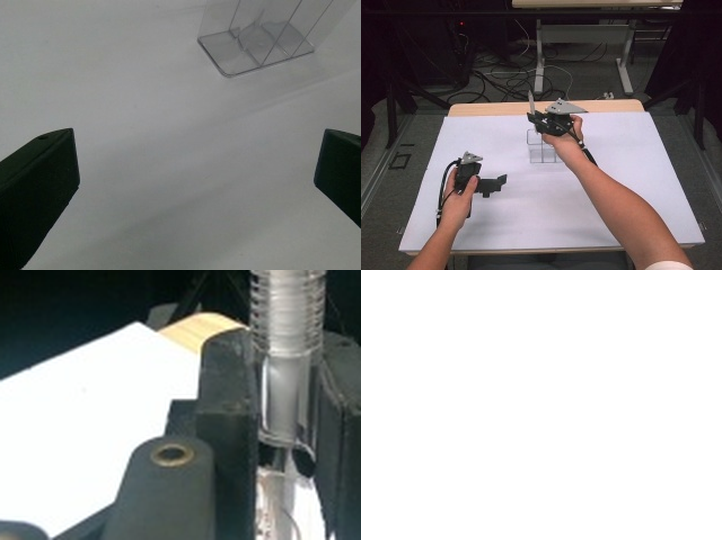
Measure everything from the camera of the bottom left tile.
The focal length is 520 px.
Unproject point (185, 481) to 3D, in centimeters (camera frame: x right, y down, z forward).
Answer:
(0.1, 0.9, 6.7)

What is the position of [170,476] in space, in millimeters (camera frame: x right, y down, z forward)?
(-1, 9, 69)

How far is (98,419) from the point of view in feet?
1.35

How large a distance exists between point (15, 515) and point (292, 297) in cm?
29.5

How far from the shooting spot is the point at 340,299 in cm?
142.6

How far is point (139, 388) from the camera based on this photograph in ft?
1.45

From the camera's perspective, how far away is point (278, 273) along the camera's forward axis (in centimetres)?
8.8

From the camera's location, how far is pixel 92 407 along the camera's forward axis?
0.42 meters

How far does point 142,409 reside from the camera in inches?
16.44

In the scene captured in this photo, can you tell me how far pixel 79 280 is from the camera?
1.05 meters

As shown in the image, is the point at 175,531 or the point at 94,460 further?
the point at 94,460

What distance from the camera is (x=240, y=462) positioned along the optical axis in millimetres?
80

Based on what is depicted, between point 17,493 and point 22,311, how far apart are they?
663 mm

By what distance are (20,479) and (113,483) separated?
64 millimetres

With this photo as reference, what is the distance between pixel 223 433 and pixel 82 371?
40.0cm

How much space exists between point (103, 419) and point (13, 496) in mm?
88

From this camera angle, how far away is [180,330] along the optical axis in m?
0.54

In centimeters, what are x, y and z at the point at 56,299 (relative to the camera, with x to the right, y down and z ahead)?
(-23.7, -20.4, 101.2)
